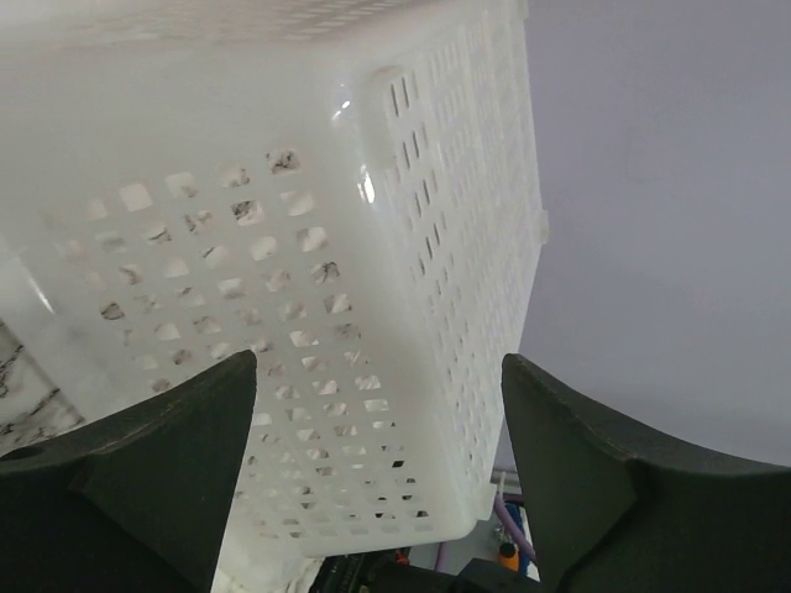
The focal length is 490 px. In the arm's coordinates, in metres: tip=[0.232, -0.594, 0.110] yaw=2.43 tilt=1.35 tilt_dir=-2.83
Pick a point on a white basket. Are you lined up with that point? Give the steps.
White basket: at (289, 179)
Spot straight below the gripper: (377, 363)
Error right in the image ≈ -0.040 m
Error up in the image ≈ 0.046 m
Image right, in the arm's axes = (cos(yaw), sin(yaw)) = (cos(2.43), sin(2.43)) = (-0.757, 0.653)
Image up, in the arm's axes = (-sin(yaw), cos(yaw)) = (-0.653, -0.757)
Move = error right · image right + error up · image up = -0.040 · (-0.757, 0.653) + 0.046 · (-0.653, -0.757) = (0.000, -0.061) m
Goal = tip + move = (0.232, -0.594) + (0.000, -0.061) = (0.232, -0.655) m
Length of the move = √(0.000² + (-0.061)²) = 0.061 m
Lined up (within 0.02 m)? 0.061 ≥ 0.02, so no
